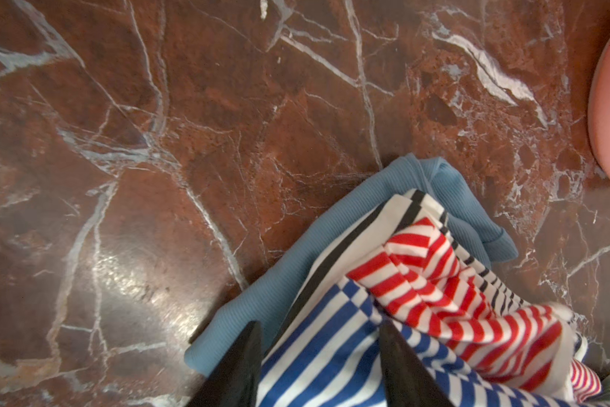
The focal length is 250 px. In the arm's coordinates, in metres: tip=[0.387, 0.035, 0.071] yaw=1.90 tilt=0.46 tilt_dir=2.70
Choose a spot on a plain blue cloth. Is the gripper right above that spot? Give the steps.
Plain blue cloth: pixel (262, 304)
Going straight down, the gripper lands at: (319, 333)
Gap right in the picture ≈ -0.018 m
Gap up in the picture ≈ -0.010 m, after correcting for the viewing angle (in raw pixels, the point is above the landing spot)
Picture right, in the arm's axes = (cos(yaw), sin(yaw)) = (cos(1.90), sin(1.90)) = (-0.323, 0.946)
Picture up, in the arm's axes = (-sin(yaw), cos(yaw)) = (-0.946, -0.323)
Move = gap right × picture right + gap up × picture up = -0.018 × (-0.323, 0.946) + (-0.010) × (-0.946, -0.323) = (0.015, -0.014) m
New position = tip + move = (0.387, 0.035) + (0.015, -0.014) = (0.402, 0.021) m
Distance to move = √(0.015² + (-0.014)²) = 0.021 m
Lined up (within 0.02 m)? 0.021 ≥ 0.02, so no
